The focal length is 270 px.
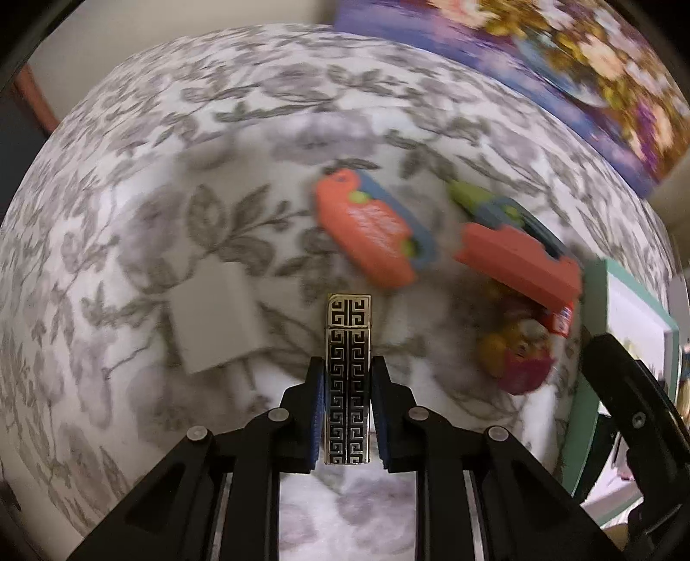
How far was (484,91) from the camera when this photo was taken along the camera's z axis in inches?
7.93

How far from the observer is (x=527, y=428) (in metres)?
0.124

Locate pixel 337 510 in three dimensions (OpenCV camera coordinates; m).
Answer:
(-0.003, 0.115, 0.108)

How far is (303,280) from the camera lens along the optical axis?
13.7 centimetres

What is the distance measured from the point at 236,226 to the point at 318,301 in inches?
2.61

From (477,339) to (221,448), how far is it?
135mm

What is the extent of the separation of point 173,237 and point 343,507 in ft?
0.609

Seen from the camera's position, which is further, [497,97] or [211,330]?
[497,97]

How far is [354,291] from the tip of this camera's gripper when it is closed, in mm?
39

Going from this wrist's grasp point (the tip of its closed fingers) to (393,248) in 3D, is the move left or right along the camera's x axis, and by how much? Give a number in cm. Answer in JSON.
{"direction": "right", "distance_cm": 2.4}

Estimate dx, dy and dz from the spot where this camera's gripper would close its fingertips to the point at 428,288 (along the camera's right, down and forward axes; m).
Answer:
(0.047, -0.039, 0.010)

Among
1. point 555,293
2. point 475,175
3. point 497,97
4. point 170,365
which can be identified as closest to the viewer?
point 555,293

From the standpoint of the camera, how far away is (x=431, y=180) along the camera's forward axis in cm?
15.9

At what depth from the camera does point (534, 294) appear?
0.341ft

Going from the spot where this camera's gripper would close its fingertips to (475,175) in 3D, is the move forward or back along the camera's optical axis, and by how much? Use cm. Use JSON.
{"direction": "forward", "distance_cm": 3.2}

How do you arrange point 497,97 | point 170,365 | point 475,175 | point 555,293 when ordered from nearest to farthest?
1. point 555,293
2. point 170,365
3. point 475,175
4. point 497,97

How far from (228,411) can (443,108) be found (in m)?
0.278

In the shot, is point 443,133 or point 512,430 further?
point 443,133

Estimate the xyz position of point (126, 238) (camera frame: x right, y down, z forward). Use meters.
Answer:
(-0.152, -0.040, 0.135)

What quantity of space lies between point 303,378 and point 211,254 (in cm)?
8.6

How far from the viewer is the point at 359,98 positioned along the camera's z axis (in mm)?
177

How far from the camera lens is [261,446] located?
62mm

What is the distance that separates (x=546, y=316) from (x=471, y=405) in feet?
0.216

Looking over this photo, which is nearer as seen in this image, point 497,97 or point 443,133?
point 443,133

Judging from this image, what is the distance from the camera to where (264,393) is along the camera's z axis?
122 mm

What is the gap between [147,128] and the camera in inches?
6.40

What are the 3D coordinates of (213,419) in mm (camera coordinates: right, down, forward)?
(-68, 64, 116)
